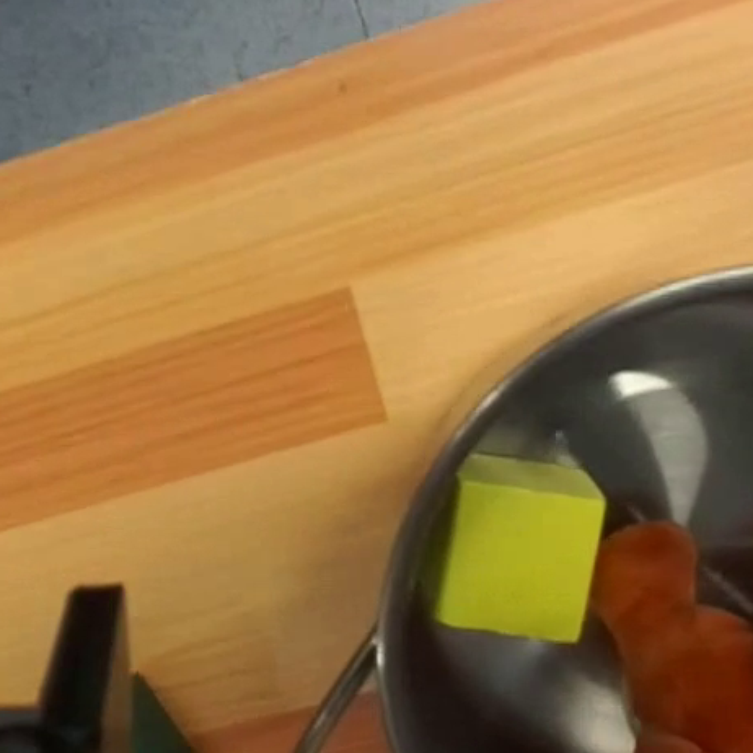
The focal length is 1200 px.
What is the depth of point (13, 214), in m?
0.26
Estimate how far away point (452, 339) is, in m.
0.26
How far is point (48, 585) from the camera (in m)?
0.29
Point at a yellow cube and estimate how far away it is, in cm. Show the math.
Position in the image: (510, 569)
Edges: (503, 633), (529, 462)
Apparent size = sqrt((529 - 503)**2 + (633 - 462)**2) = 173 px
Actual size ~ 3.6 cm
Distance from the camera = focal length * actual size / apparent size = 1200 * 3.6 / 173 = 25.0 cm
